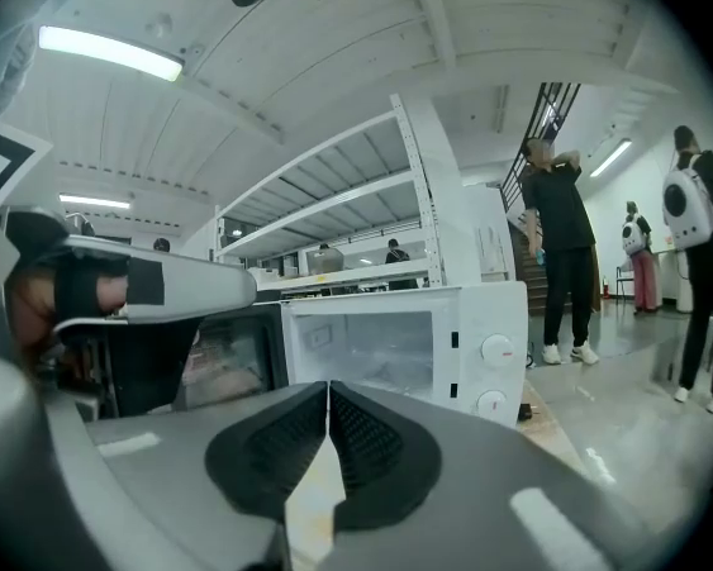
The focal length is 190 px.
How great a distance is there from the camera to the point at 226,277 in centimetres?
8.7

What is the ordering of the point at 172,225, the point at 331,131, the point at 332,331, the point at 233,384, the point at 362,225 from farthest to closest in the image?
the point at 172,225
the point at 331,131
the point at 362,225
the point at 332,331
the point at 233,384

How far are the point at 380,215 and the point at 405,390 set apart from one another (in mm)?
1159

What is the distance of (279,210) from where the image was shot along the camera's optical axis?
181.4 centimetres

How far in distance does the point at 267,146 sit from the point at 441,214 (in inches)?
89.62

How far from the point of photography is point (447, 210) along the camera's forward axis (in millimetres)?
1104

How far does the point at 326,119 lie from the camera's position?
1.648 meters

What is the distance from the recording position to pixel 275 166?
2119 mm

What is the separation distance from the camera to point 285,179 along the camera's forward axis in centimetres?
129.4

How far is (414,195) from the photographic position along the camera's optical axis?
3.322 feet

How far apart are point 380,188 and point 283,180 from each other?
0.866m

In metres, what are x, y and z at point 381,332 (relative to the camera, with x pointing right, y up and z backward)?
(0.077, -0.140, -0.567)

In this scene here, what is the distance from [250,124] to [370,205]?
1644 millimetres

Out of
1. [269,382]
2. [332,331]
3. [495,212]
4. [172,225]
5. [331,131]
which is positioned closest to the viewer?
[269,382]

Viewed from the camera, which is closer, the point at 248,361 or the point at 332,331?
the point at 248,361

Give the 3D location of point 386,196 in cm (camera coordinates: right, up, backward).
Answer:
(17.3, 48.7, -100.6)

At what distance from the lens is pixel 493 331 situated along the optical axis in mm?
206

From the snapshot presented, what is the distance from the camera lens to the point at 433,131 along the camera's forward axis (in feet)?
3.663

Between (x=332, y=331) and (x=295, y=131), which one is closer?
(x=332, y=331)

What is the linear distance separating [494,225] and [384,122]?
2683mm

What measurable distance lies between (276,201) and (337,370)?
1659 mm

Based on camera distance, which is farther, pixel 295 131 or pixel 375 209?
pixel 295 131

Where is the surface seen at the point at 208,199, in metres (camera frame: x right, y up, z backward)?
(-2.578, 1.558, -2.652)
